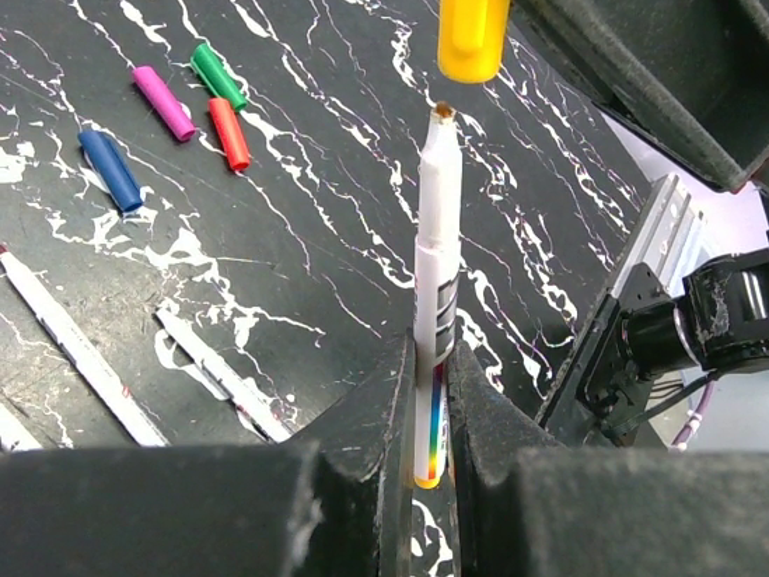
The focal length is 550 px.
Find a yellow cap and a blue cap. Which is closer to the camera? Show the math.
Yellow cap: at (474, 3), depth ≈ 8.1 cm
Blue cap: at (101, 153), depth ≈ 26.7 cm
Depths: 8.1 < 26.7
Closer: yellow cap
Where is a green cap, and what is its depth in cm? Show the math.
Location: (206, 63)
Endpoints: (195, 49), (240, 109)
Size in pixels = √((240 − 195)² + (109 − 49)²) = 75 px
Actual size ≈ 4.2 cm
Distance from the camera = focal length × actual size / size in pixels = 550 × 4.2 / 75 = 30.8 cm
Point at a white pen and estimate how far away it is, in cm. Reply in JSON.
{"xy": [437, 245], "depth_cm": 11.5}
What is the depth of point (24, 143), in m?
0.255
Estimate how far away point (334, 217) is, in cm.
35.3
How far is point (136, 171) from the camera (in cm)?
28.4
